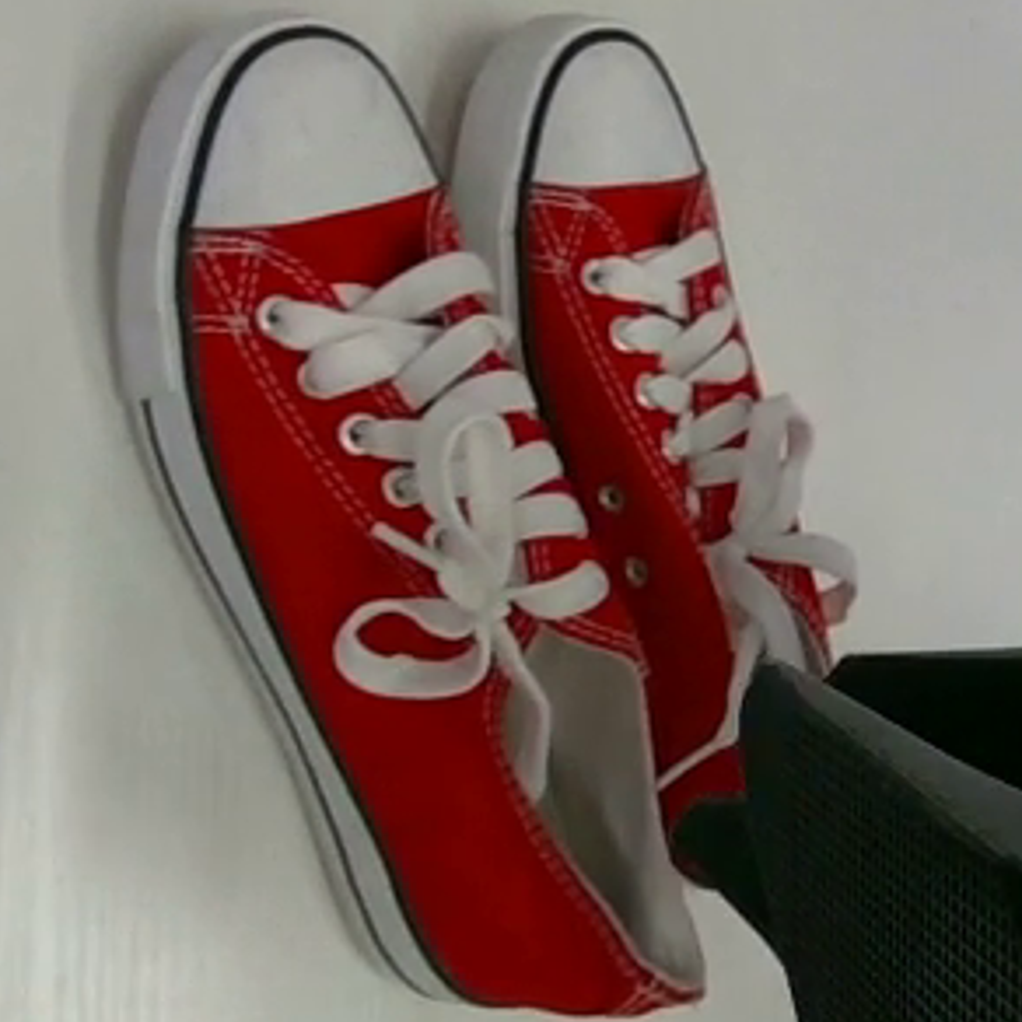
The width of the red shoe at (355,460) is 8.4 centimetres.
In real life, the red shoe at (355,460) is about 23.7 centimetres long.
